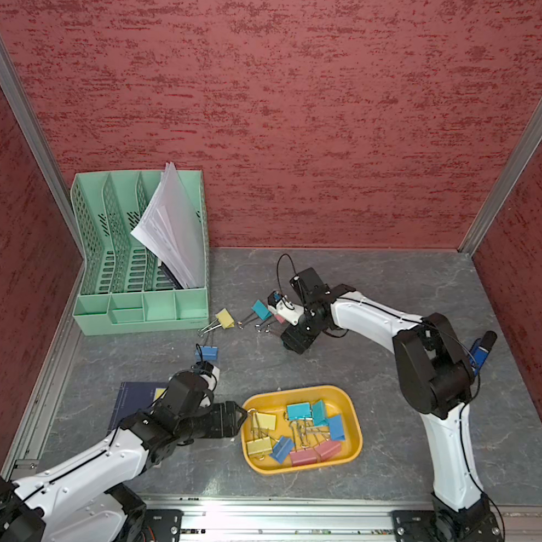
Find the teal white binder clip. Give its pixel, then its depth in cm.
(295, 412), 89.1 cm
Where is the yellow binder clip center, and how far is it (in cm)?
(257, 445), 83.5 cm
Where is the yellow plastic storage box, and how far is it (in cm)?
(300, 430), 87.8 cm
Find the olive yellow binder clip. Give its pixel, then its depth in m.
(263, 421), 0.867 m
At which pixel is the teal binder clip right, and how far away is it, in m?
(319, 408), 0.886 m
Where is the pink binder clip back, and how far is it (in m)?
(307, 456), 0.845 m
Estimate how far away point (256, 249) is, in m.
1.243
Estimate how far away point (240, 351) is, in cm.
101.0
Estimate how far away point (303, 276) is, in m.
0.845
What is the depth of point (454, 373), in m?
0.584
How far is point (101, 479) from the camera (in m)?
0.524
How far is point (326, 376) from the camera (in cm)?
96.8
